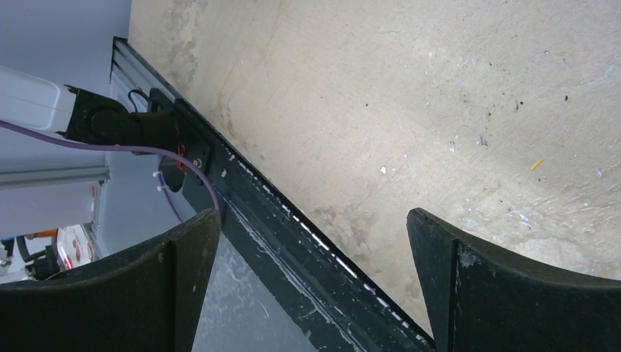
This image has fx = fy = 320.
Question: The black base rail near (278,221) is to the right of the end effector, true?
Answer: no

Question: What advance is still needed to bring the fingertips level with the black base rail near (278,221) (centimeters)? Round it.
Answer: 11

